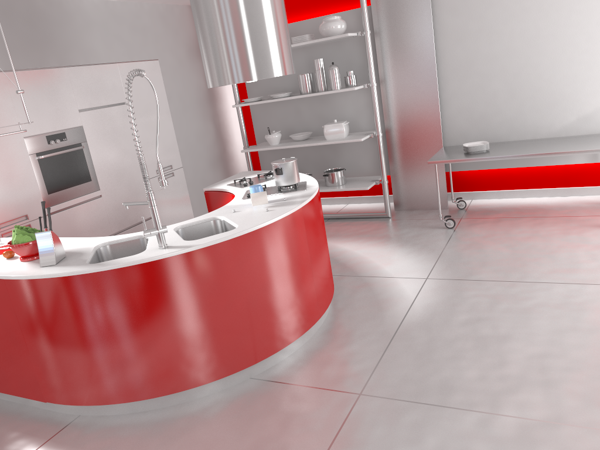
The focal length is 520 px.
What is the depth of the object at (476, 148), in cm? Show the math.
Opposite edges: (463, 150), (489, 148)
True span ~ 24.7 cm
Span in pixels = sqrt((489 - 463)**2 + (150 - 148)**2) = 26 px
Depth = focal length * true span / span in pixels = 520 * 24.7 / 26 = 494.0 cm
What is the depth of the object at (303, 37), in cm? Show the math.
Opposite edges: (291, 40), (313, 36)
True span ~ 23.3 cm
Span in pixels = sqrt((313 - 291)**2 + (40 - 36)**2) = 22 px
Depth = focal length * true span / span in pixels = 520 * 23.3 / 22 = 550.7 cm
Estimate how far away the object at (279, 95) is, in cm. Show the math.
Opposite edges: (270, 96), (291, 93)
True span ~ 24.6 cm
Span in pixels = sqrt((291 - 270)**2 + (96 - 93)**2) = 21 px
Depth = focal length * true span / span in pixels = 520 * 24.6 / 21 = 609.1 cm
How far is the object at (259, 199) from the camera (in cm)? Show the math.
Opposite edges: (251, 200), (267, 197)
True span ~ 10.3 cm
Span in pixels = sqrt((267 - 251)**2 + (200 - 197)**2) = 16 px
Depth = focal length * true span / span in pixels = 520 * 10.3 / 16 = 334.8 cm
